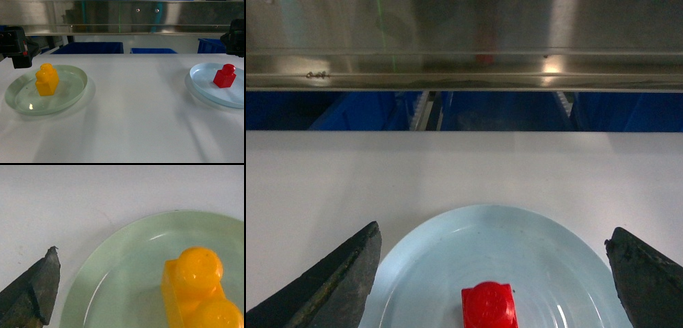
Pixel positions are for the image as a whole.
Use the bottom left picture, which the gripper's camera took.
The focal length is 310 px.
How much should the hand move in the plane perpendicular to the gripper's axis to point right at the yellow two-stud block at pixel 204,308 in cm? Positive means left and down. -1.5, 5.5
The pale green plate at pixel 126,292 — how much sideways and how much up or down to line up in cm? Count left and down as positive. 3.0, 9.1
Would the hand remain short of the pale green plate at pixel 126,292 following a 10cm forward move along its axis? No
